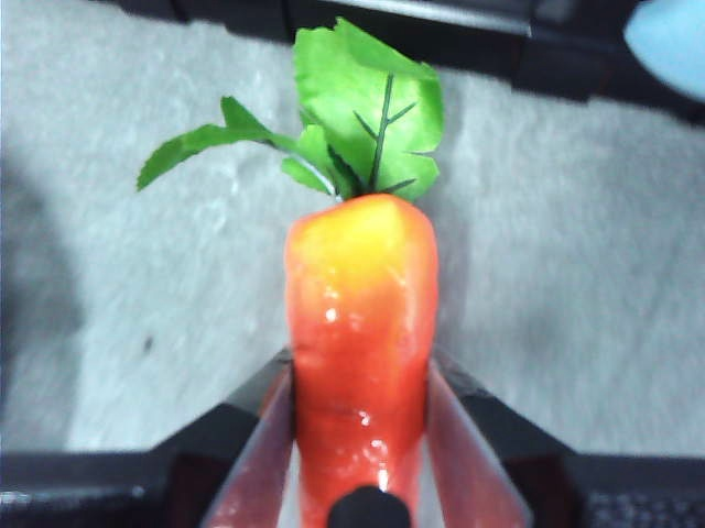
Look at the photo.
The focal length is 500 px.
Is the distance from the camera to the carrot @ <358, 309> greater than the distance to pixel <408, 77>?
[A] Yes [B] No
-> [B]
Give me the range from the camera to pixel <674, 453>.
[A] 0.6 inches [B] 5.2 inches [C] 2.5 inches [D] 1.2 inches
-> [B]
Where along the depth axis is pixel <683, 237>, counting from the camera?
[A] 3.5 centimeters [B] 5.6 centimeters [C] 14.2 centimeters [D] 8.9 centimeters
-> [C]
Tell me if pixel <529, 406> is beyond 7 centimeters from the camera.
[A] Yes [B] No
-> [A]
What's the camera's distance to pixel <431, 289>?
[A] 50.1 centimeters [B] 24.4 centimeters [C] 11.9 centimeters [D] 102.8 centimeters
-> [C]
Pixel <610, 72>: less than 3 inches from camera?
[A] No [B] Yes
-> [A]
